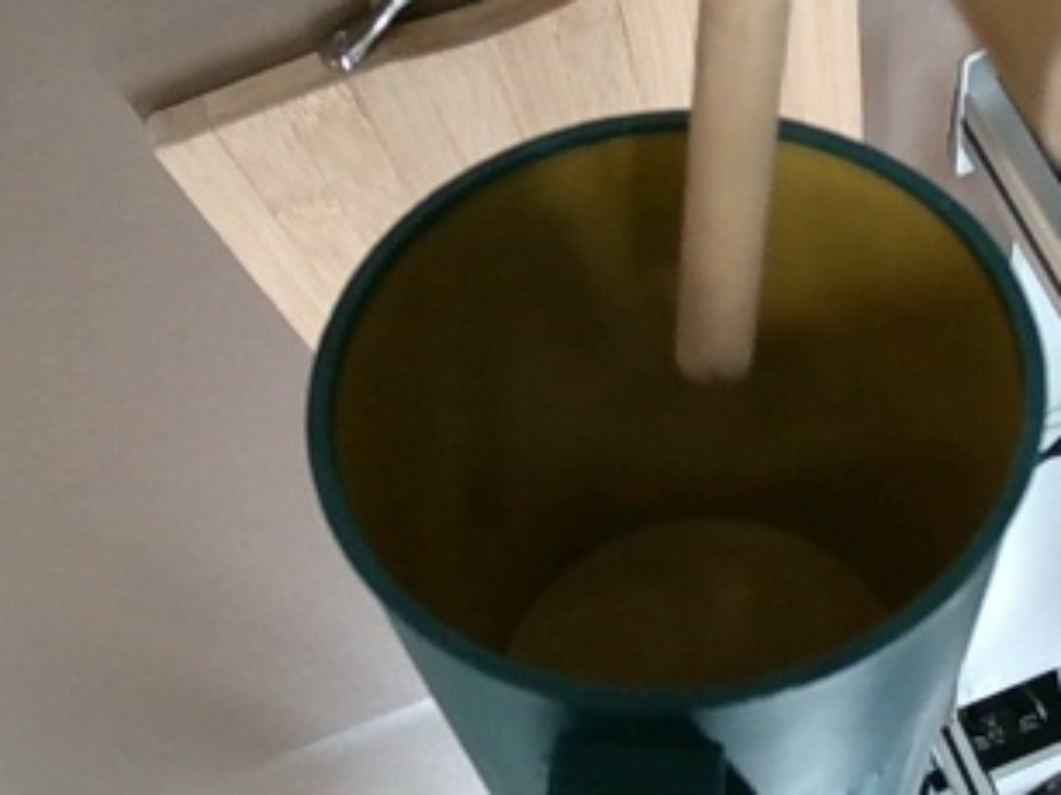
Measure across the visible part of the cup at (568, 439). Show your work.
Real size ≈ 7.9 cm
Endpoints: (319, 359), (990, 575)
Apparent size = √((990 − 319)² + (575 − 359)²) = 705 px
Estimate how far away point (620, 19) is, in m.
0.442
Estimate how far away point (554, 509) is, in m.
0.208
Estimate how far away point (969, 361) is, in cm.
16.7
